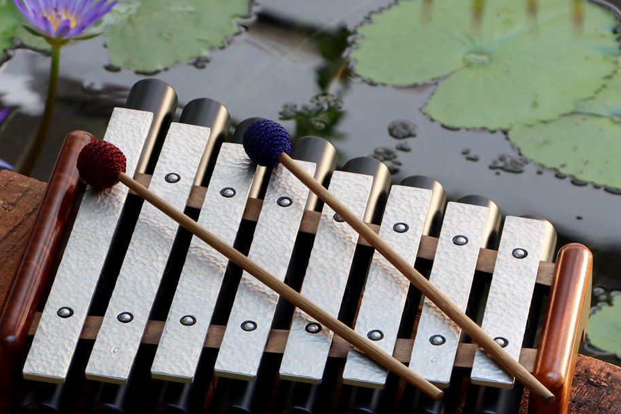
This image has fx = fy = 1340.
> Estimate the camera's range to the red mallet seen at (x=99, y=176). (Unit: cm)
82.0 cm.
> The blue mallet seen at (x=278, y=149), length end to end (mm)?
242 mm.
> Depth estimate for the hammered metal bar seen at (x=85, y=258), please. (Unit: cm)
81.2 cm.
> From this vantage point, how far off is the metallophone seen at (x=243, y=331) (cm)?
77.6 cm.
